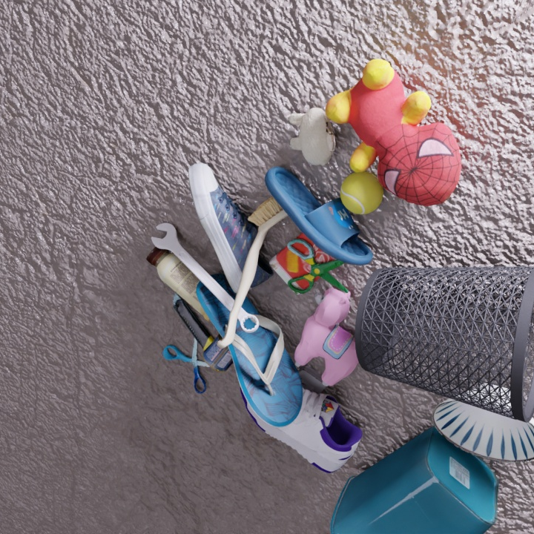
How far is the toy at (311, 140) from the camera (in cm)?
102.6
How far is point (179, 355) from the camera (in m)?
1.32
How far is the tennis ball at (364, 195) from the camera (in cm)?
103.0
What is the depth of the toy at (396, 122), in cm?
96.0
